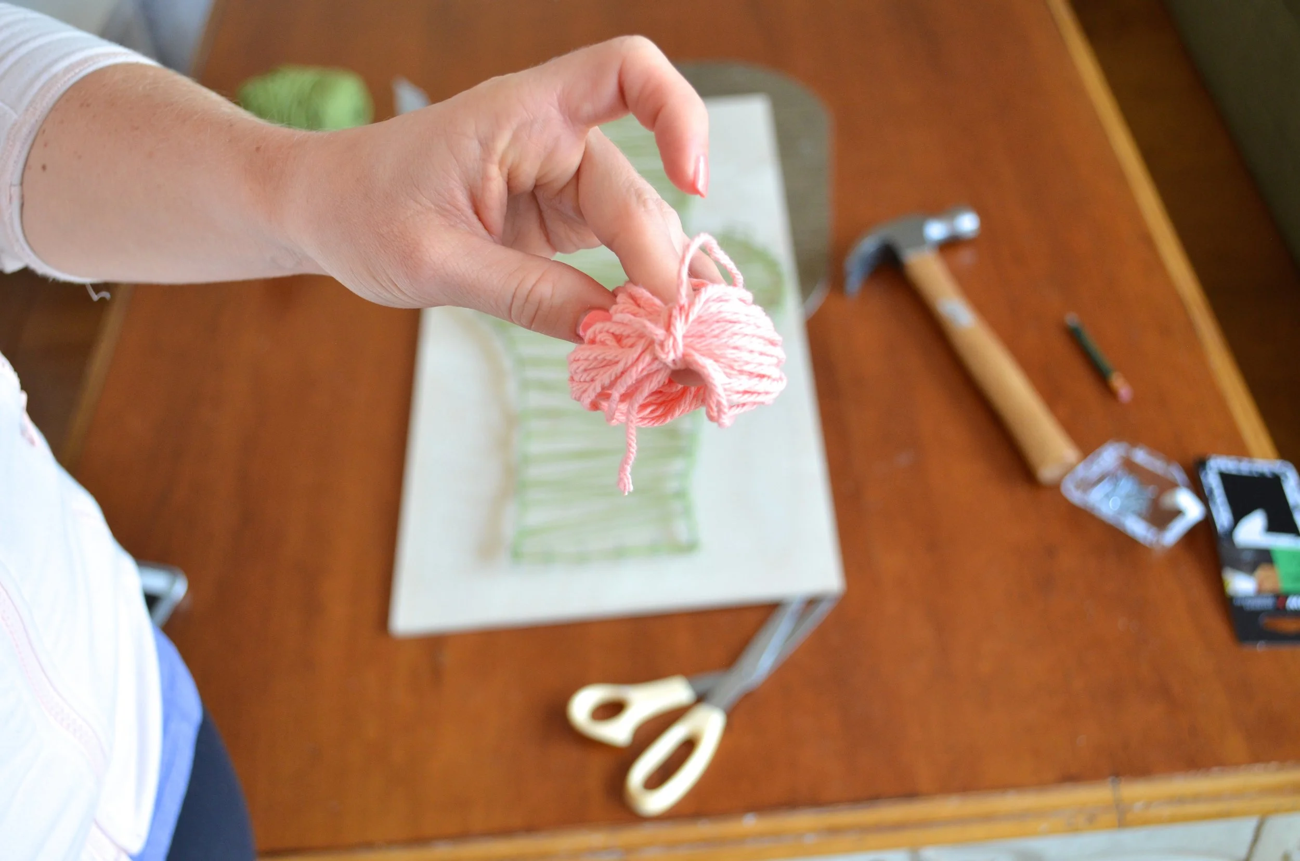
gripper opening for the scissors at (690, 695): 7 centimetres
est. length of the green yarn ball at (308, 98): 13 centimetres
longest extent of the scissors at (690, 695): 21 centimetres
the pencil at (1099, 361) camera distance: 107 centimetres
